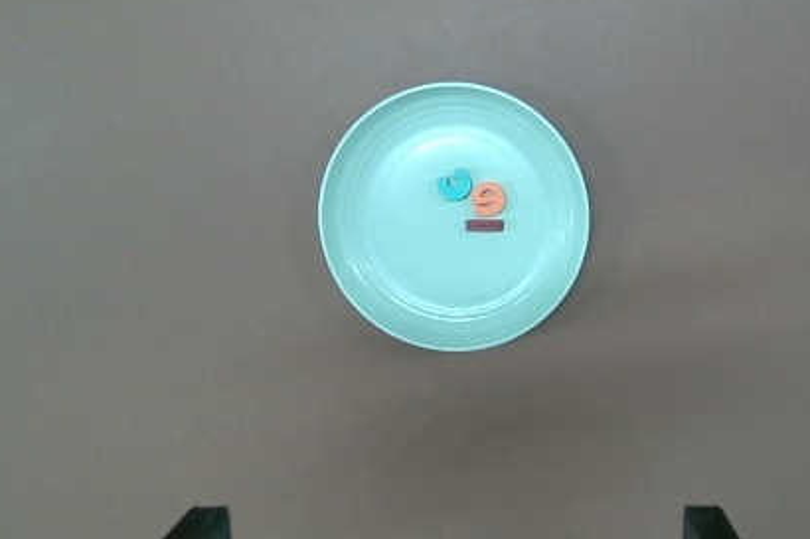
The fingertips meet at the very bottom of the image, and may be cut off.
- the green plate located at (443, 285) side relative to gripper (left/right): Left
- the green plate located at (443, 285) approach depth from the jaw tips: 42 centimeters
